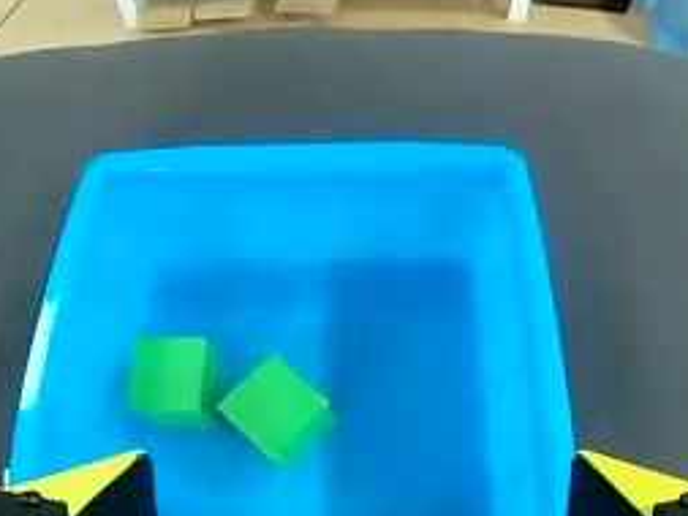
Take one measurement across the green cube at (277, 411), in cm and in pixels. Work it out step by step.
Actual size ≈ 2.9 cm
Endpoints: (250, 441), (306, 381)
Size in pixels = √((306 - 250)² + (441 - 381)²) = 82 px
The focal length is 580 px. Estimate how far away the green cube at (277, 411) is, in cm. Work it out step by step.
Depth = focal length × actual size / size in pixels = 580 × 2.9 / 82 = 20.5 cm
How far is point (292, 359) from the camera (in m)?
0.237
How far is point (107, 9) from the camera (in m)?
1.513
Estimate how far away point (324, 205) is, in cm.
22.3
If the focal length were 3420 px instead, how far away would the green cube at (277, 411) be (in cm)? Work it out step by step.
Depth = focal length × actual size / size in pixels = 3420 × 2.9 / 82 = 121.0 cm
